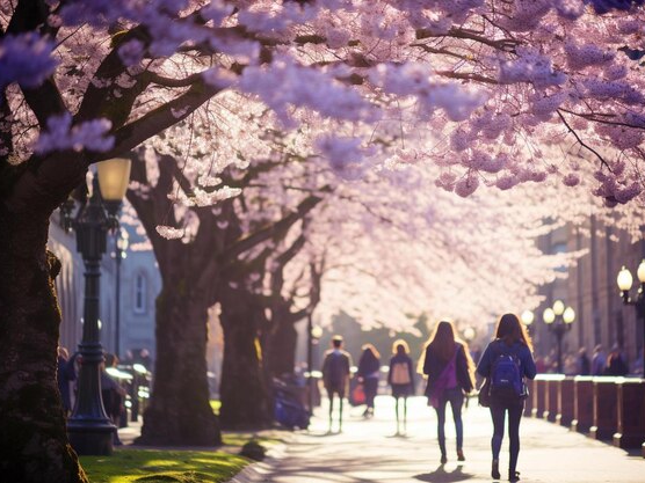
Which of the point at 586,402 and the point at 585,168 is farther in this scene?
the point at 586,402

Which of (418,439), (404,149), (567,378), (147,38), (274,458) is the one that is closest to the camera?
(147,38)

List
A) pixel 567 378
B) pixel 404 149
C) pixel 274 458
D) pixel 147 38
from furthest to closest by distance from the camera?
pixel 567 378 > pixel 274 458 > pixel 404 149 > pixel 147 38

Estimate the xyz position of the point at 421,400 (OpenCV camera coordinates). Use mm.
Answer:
(4564, 7313, 66090)

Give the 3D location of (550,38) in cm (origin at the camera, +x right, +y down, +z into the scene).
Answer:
(200, -178, 1259)

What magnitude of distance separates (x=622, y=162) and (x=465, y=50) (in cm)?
227

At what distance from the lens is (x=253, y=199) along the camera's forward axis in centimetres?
3339

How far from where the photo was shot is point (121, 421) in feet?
108

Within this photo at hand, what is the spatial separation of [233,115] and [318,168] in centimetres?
1444

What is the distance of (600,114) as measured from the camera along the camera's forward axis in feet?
43.9

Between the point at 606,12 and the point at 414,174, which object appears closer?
the point at 606,12

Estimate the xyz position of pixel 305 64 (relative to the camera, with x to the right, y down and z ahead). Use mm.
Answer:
(-146, -1546, 12517)

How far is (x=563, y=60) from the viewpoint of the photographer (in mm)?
12897

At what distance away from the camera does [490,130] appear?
42.3 ft

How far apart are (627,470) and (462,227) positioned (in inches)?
704

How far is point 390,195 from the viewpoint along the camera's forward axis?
109 feet

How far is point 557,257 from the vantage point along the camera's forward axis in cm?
3904

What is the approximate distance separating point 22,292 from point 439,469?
27.9 ft

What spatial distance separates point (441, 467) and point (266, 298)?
16.6 meters

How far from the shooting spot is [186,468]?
674 inches

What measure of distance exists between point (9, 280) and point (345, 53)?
142 inches

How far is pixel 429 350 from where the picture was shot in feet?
65.9

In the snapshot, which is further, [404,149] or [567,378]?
[567,378]
